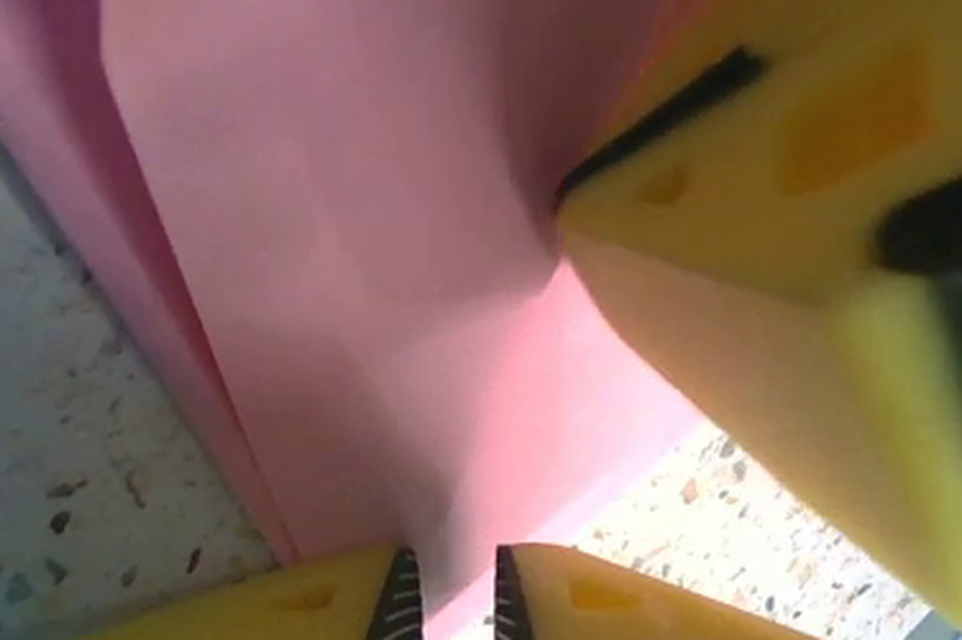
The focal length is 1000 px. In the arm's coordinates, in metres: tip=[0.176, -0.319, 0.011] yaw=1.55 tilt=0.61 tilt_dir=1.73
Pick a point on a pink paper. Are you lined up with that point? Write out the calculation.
Pink paper: at (385, 72)
Where the gripper would land if lowered straight down: (436, 577)
Error right in the image ~ -0.004 m
Error up in the image ~ 0.049 m
Image right, in the arm's axes = (cos(yaw), sin(yaw)) = (cos(1.55), sin(1.55)) = (0.021, 1.000)
Image up, in the arm's axes = (-sin(yaw), cos(yaw)) = (-1.000, 0.021)
Move = error right * image right + error up * image up = -0.004 * (0.021, 1.000) + 0.049 * (-1.000, 0.021) = (-0.049, -0.003) m
Target = tip + move = (0.176, -0.319) + (-0.049, -0.003) = (0.127, -0.322) m
Distance to move = sqrt((-0.049)**2 + (-0.003)**2) = 0.049 m
Lined up (within 0.02 m)? 0.049 >= 0.02, so no
